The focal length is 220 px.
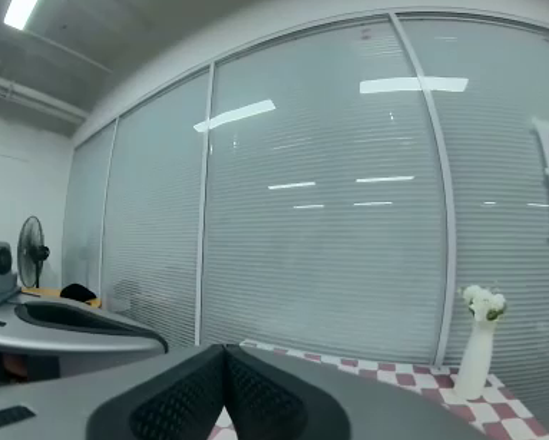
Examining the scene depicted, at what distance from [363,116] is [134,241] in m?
1.490

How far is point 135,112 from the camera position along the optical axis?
1.485m

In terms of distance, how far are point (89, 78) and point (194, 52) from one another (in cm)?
200.0

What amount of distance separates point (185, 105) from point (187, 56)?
1.620ft

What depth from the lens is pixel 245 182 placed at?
3.386ft

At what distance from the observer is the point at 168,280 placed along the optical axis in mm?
1097

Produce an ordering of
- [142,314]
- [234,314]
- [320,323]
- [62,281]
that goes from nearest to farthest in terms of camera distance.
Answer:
[320,323] < [234,314] < [142,314] < [62,281]

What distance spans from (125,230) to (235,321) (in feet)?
3.419

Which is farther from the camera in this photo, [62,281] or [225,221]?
[62,281]

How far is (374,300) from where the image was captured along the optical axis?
2.525 ft

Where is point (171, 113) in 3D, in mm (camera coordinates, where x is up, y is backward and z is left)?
(747, -1301, 675)

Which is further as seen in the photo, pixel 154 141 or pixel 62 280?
pixel 62 280

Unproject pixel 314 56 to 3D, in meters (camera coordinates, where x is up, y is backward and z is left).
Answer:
(0.839, -1.002, -0.235)

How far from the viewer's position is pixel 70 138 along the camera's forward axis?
194.8 centimetres

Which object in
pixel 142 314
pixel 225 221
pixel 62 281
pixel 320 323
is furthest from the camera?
pixel 62 281

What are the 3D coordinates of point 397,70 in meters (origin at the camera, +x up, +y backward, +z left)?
(0.668, -0.850, -0.576)

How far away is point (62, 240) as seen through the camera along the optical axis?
1756 mm

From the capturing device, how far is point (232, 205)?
1036mm

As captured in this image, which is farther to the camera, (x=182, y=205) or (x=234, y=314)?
(x=182, y=205)

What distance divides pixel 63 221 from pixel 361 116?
2980mm

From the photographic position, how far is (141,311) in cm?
114.4

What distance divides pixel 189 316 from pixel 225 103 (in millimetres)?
1206

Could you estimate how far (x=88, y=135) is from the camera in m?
1.795
